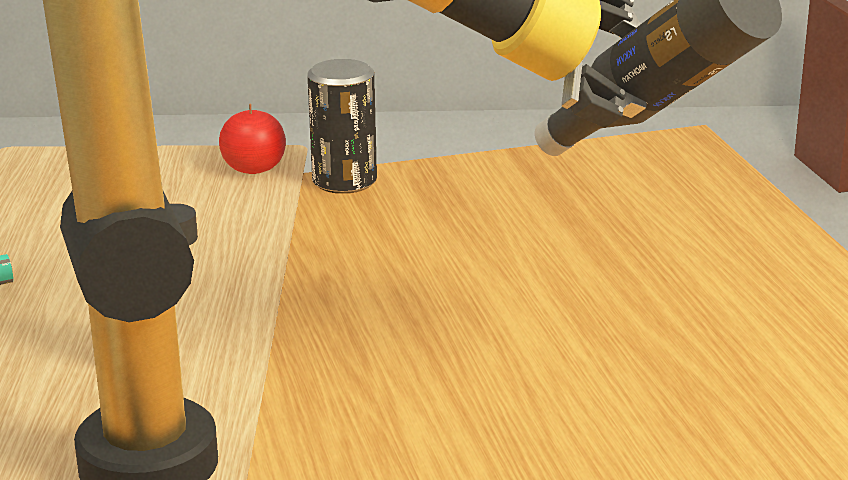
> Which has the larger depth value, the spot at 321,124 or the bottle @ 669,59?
spot at 321,124
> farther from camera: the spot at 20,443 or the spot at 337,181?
spot at 337,181
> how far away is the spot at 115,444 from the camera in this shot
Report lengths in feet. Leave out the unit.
3.8
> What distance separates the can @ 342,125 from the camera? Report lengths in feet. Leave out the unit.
5.2
